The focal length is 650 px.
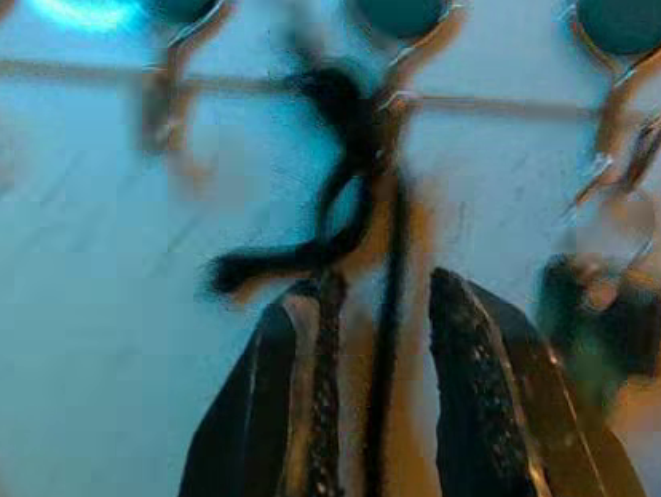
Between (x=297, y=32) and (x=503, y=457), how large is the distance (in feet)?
0.281

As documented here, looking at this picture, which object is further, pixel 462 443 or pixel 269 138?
pixel 269 138

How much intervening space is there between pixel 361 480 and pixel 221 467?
5.7cm

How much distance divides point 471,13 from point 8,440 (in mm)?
123

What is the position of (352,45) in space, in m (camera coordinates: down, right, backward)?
(-0.039, 0.004, -0.124)

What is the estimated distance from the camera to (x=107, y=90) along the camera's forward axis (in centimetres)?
12.6

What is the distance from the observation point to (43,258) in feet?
0.419

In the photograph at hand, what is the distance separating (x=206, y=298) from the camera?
12.6cm

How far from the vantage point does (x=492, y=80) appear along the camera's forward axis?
0.411ft

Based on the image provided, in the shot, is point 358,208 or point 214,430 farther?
point 358,208

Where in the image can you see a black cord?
(372,186)

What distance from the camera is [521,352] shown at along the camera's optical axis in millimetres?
84

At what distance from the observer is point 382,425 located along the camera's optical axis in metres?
0.124

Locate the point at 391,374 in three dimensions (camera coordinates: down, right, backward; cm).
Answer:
(2.4, 1.2, -12.4)

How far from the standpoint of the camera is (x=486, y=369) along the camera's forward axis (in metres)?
0.083

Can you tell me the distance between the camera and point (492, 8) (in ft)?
0.407
